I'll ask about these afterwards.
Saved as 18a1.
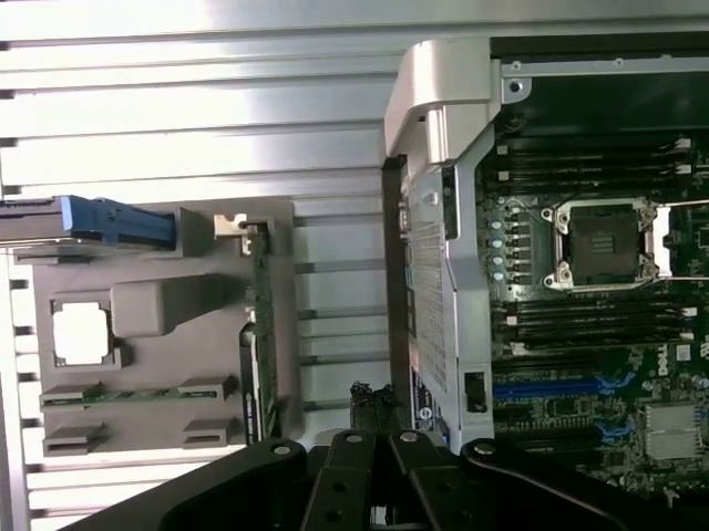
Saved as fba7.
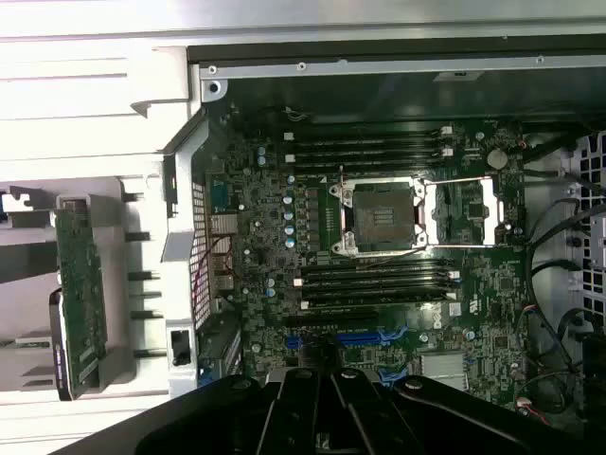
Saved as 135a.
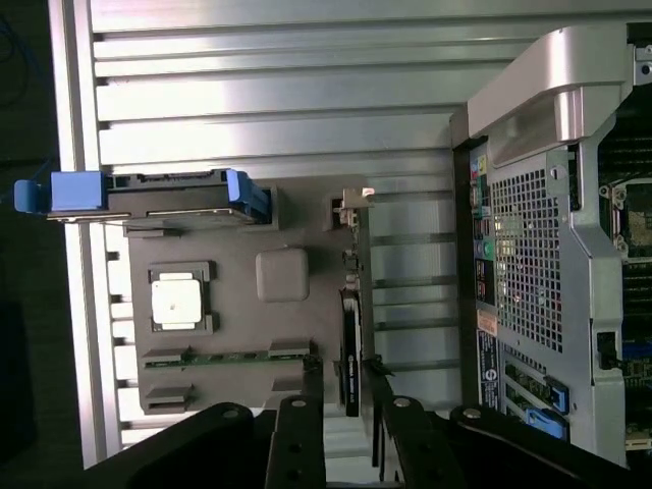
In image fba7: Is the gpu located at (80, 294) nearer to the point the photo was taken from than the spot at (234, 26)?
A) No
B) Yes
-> B) Yes
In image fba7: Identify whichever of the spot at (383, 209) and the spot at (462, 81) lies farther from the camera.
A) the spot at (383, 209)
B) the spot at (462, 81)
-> A) the spot at (383, 209)
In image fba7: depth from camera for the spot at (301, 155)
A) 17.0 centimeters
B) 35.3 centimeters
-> B) 35.3 centimeters
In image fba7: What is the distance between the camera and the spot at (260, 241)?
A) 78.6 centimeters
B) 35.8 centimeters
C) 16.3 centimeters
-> B) 35.8 centimeters
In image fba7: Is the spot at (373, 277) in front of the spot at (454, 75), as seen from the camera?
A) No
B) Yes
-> A) No
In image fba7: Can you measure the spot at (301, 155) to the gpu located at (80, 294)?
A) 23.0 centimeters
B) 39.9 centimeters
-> A) 23.0 centimeters
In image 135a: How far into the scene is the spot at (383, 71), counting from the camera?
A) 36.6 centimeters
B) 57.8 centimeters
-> A) 36.6 centimeters
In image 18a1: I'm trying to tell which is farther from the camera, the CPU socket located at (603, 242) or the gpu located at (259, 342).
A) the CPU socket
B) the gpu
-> A) the CPU socket
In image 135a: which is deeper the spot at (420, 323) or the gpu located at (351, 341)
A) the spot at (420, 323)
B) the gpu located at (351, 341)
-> A) the spot at (420, 323)
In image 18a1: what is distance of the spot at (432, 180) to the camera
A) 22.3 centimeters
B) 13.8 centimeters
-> A) 22.3 centimeters
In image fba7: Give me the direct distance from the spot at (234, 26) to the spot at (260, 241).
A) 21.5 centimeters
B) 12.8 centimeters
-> A) 21.5 centimeters
